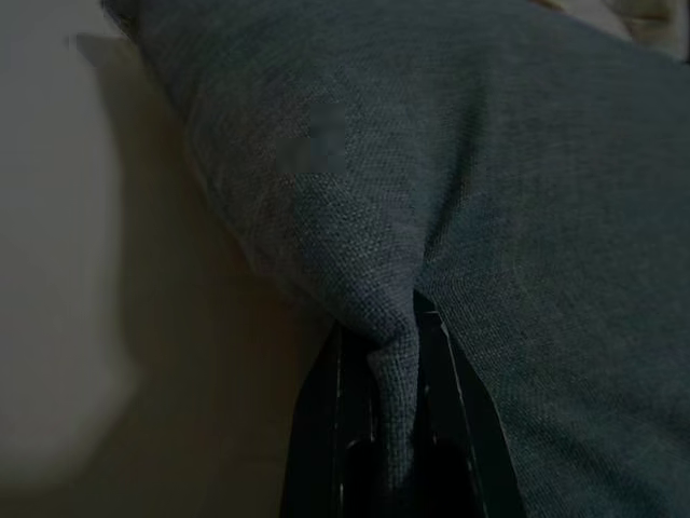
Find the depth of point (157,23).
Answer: Roughly 0.154 m from the viewpoint.
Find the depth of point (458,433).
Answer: Roughly 0.065 m from the viewpoint.
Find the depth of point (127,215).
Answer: Roughly 0.183 m from the viewpoint.
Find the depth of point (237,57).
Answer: Roughly 0.125 m from the viewpoint.
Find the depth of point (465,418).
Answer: Roughly 0.067 m from the viewpoint.
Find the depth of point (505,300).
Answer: Roughly 0.108 m from the viewpoint.
